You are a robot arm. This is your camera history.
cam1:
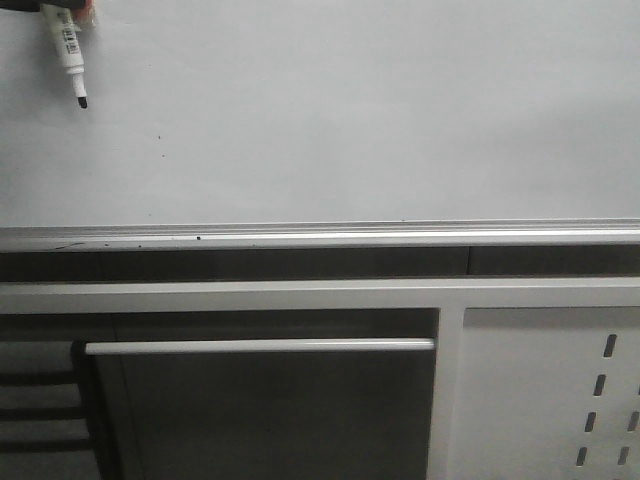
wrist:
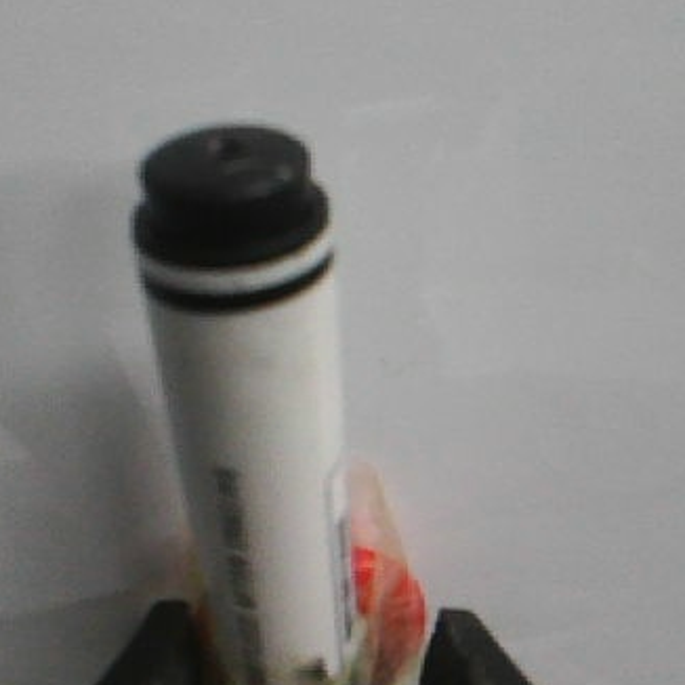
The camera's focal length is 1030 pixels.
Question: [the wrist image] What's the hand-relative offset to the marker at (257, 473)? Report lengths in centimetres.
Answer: Left by 0.5 centimetres / up by 3.4 centimetres / back by 1.8 centimetres

